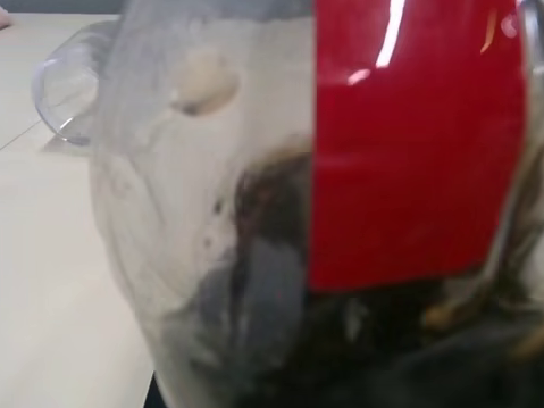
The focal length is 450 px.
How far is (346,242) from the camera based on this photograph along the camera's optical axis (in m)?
0.107

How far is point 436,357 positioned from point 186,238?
6.3cm

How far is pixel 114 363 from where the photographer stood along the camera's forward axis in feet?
0.540

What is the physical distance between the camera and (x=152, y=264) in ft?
0.369

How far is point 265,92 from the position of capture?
0.126 meters

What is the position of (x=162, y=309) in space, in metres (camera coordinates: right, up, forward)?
(-0.026, -0.025, 0.106)

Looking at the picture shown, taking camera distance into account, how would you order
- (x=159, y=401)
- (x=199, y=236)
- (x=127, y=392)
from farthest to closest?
(x=127, y=392), (x=199, y=236), (x=159, y=401)

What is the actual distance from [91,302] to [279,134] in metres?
0.118

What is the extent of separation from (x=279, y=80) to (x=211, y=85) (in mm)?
19

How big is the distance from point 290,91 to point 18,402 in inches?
5.50

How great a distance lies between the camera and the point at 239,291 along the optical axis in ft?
0.302

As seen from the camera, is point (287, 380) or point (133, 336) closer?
point (287, 380)

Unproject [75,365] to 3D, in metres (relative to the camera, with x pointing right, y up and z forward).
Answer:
(-0.073, -0.060, 0.164)

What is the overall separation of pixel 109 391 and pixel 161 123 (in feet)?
0.315

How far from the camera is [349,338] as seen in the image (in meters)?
0.082

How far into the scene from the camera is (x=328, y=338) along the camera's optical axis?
82 mm

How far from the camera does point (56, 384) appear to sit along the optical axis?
0.519 ft

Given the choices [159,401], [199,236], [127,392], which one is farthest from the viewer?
[127,392]

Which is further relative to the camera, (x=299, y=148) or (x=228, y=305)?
(x=299, y=148)

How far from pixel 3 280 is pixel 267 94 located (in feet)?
0.507

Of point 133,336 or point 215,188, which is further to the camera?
point 133,336

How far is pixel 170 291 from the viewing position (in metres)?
0.106

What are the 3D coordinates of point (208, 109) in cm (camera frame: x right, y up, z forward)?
(-1.8, 2.6, 12.5)
